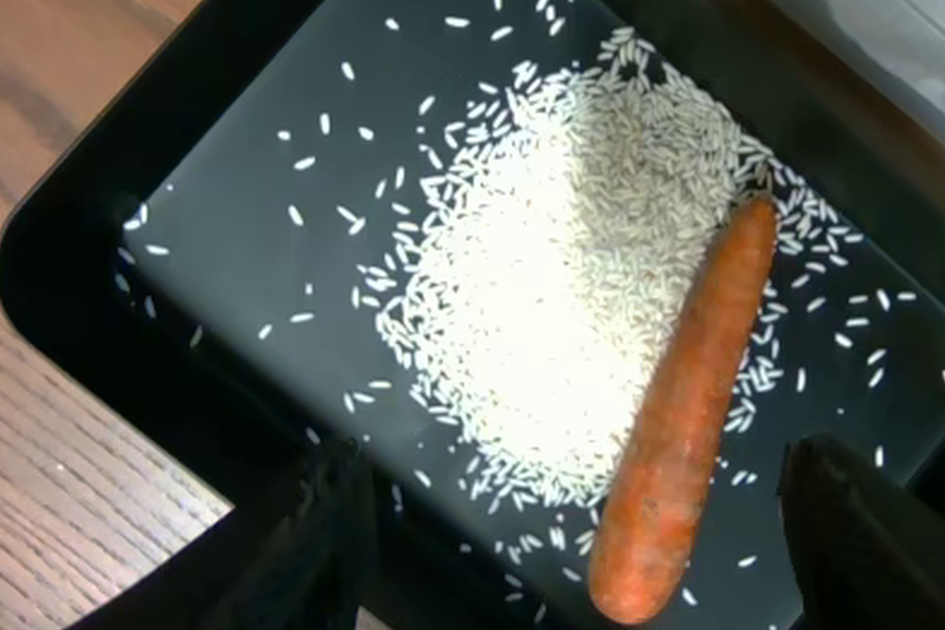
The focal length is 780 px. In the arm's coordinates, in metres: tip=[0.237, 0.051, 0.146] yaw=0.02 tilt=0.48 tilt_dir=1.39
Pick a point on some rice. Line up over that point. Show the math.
Rice: at (544, 321)
Spot straight below the gripper: (516, 314)
Error right in the image: about 0.009 m
Error up in the image: about -0.002 m
Image right, in the arm's axes = (cos(yaw), sin(yaw)) = (cos(0.02), sin(0.02)) = (1.000, 0.020)
Image up, in the arm's axes = (-sin(yaw), cos(yaw)) = (-0.020, 1.000)
Move = error right * image right + error up * image up = 0.009 * (1.000, 0.020) + (-0.002) * (-0.020, 1.000) = (0.009, -0.002) m
Goal = tip + move = (0.237, 0.051) + (0.009, -0.002) = (0.246, 0.049) m
Distance to move = sqrt(0.009^2 + (-0.002)^2) = 0.009 m
Lined up before moving (within 0.02 m)? 0.009 < 0.02, so yes
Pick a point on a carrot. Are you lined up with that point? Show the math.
Carrot: at (684, 402)
Spot straight below the gripper: (516, 314)
Error right in the image: about 0.049 m
Error up in the image: about -0.023 m
Image right, in the arm's axes = (cos(yaw), sin(yaw)) = (cos(0.02), sin(0.02)) = (1.000, 0.020)
Image up, in the arm's axes = (-sin(yaw), cos(yaw)) = (-0.020, 1.000)
Move = error right * image right + error up * image up = 0.049 * (1.000, 0.020) + (-0.023) * (-0.020, 1.000) = (0.049, -0.022) m
Goal = tip + move = (0.237, 0.051) + (0.049, -0.022) = (0.286, 0.029) m
Distance to move = sqrt(0.049^2 + (-0.022)^2) = 0.054 m
Lined up (within 0.02 m)? 0.054 >= 0.02, so no
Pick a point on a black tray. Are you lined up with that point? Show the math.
Black tray: at (111, 224)
Spot straight below the gripper: (516, 314)
Error right in the image: about -0.123 m
Error up in the image: about 0.027 m
Image right, in the arm's axes = (cos(yaw), sin(yaw)) = (cos(0.02), sin(0.02)) = (1.000, 0.020)
Image up, in the arm's axes = (-sin(yaw), cos(yaw)) = (-0.020, 1.000)
Move = error right * image right + error up * image up = -0.123 * (1.000, 0.020) + 0.027 * (-0.020, 1.000) = (-0.124, 0.025) m
Goal = tip + move = (0.237, 0.051) + (-0.124, 0.025) = (0.113, 0.076) m
Distance to move = sqrt((-0.124)^2 + 0.025^2) = 0.126 m
Lined up (within 0.02 m)? 0.126 >= 0.02, so no
